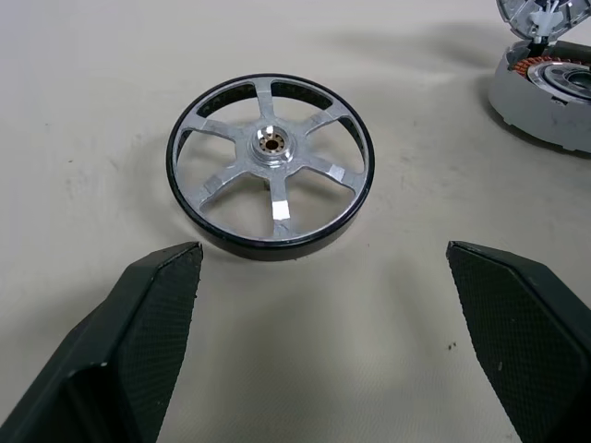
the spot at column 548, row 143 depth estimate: 200 mm
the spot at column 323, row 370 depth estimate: 117 mm
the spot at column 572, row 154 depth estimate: 195 mm
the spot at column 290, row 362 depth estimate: 118 mm
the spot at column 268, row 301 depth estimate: 131 mm
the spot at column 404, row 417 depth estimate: 108 mm
